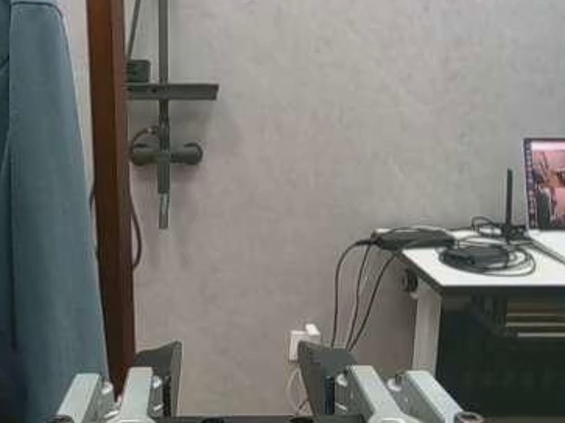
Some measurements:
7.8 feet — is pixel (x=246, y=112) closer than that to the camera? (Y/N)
Y
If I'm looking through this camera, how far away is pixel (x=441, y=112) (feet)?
5.6 feet
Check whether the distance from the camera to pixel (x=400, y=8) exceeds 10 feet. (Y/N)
N
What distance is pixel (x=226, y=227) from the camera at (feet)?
5.5 feet
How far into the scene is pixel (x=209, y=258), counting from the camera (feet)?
5.5 feet
